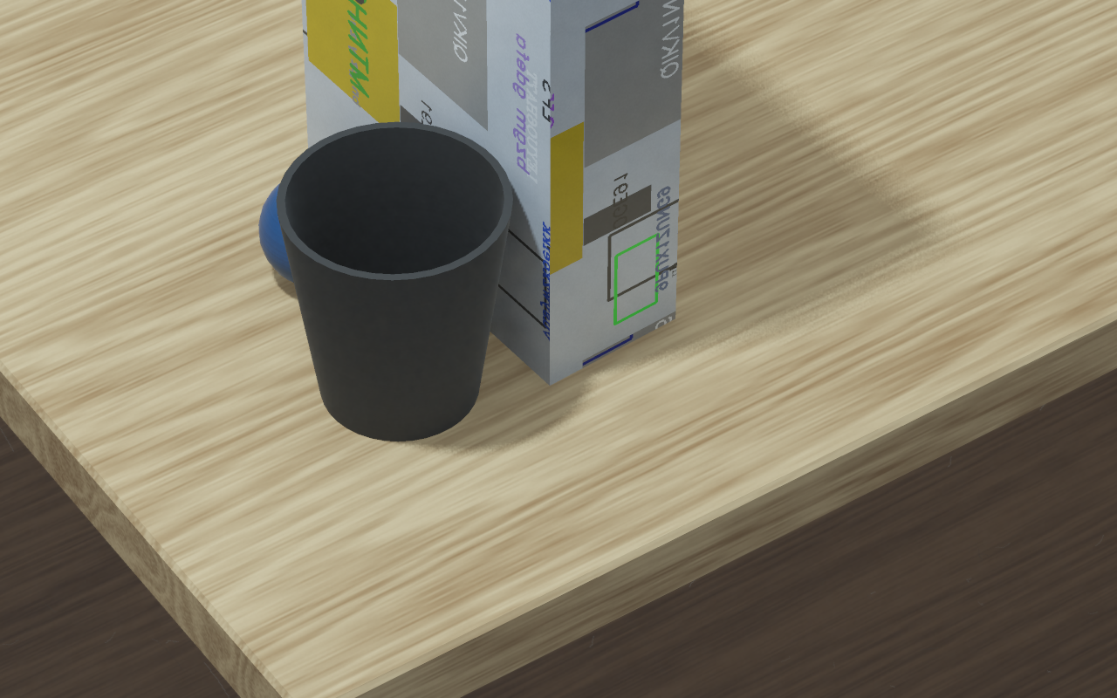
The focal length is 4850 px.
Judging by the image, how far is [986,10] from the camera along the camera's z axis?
187.7 cm

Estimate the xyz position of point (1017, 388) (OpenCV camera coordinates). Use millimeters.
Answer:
(165, 14, 1744)

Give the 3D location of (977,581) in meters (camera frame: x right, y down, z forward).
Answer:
(0.246, 0.136, 2.843)

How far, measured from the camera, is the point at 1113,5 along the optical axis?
1.88 meters

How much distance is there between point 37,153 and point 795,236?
0.29 meters

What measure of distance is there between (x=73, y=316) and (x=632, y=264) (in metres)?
0.20

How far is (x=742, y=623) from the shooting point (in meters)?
2.82

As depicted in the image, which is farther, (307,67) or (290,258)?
(307,67)

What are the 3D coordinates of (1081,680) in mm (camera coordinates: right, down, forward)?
(301, 190, 2787)

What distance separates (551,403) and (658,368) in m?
0.04

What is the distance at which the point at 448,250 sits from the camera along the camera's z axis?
1716mm

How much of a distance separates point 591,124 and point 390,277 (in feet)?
0.29

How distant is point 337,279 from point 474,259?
0.05 metres

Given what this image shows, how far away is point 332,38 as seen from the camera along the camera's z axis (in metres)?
1.75

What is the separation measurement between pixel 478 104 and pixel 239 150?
6.64 inches

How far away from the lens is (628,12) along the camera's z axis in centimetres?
163.2

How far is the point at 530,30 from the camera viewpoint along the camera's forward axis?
5.324ft

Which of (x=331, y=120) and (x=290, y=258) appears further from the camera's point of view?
(x=331, y=120)

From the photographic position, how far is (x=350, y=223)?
1.71 meters

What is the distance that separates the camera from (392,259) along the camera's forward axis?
1.72m
